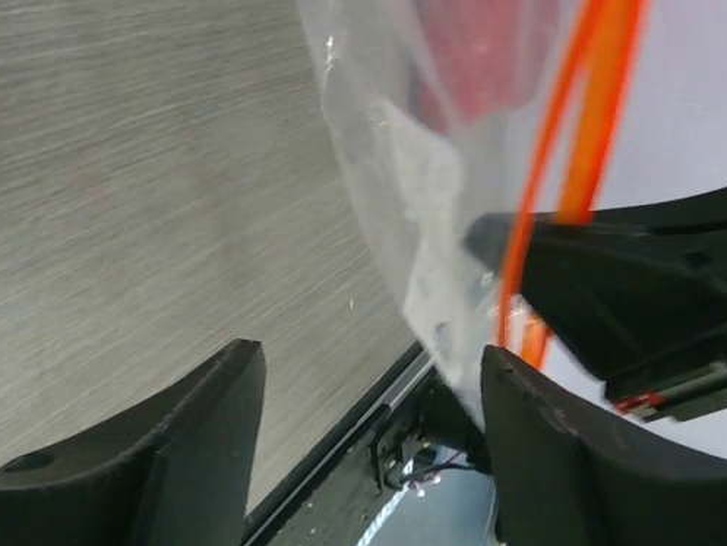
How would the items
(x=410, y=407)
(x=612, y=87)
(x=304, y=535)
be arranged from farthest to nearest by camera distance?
(x=410, y=407) → (x=304, y=535) → (x=612, y=87)

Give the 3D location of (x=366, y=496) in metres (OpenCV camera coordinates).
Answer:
(0.003, 0.217, 0.553)

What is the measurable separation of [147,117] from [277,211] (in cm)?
11.1

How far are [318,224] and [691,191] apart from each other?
1.562ft

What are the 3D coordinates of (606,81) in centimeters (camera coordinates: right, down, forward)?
(7.4, -5.8, 17.2)

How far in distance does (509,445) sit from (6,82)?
239 millimetres

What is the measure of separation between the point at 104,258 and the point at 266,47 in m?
0.161

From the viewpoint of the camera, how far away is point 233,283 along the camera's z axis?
35.9cm

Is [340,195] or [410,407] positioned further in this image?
[410,407]

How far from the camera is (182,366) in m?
0.336

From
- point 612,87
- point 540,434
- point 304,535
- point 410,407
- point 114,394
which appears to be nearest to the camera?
point 540,434

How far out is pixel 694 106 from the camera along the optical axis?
0.613m

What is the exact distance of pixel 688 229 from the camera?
0.193m

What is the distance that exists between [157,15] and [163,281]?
0.135 metres

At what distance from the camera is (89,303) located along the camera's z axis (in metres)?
0.281

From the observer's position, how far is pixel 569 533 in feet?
0.259

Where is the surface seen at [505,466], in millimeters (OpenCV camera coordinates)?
(29, 40, 117)

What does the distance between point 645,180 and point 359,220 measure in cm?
40.5

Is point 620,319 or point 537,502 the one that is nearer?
point 537,502

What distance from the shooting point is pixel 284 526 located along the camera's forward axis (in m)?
0.450

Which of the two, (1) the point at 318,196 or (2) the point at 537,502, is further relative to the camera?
(1) the point at 318,196

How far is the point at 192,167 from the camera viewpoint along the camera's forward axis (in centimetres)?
31.9

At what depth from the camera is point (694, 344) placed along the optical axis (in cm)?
19.4
